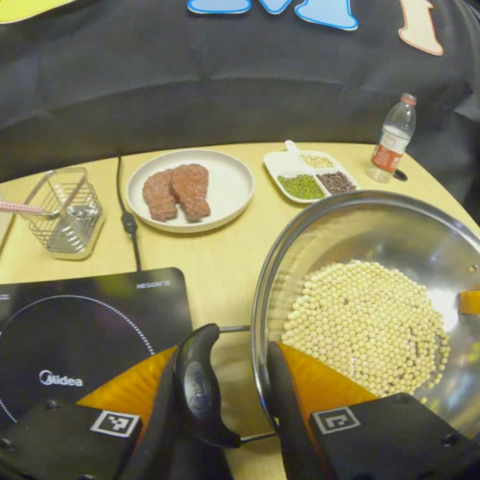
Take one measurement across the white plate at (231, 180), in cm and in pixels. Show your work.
Actual size ≈ 21.6 cm
Edges: (127, 191), (252, 191)
Size in the image = 252 − 127 = 125 px
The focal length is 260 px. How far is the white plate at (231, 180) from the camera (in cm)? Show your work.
Depth = focal length × actual size / size in the image = 260 × 21.6 / 125 = 44.9 cm
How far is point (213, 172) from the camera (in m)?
0.472
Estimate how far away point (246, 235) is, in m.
0.377
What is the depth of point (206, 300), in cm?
30.3
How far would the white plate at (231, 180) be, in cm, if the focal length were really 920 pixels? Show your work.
Depth = focal length × actual size / size in the image = 920 × 21.6 / 125 = 159.0 cm
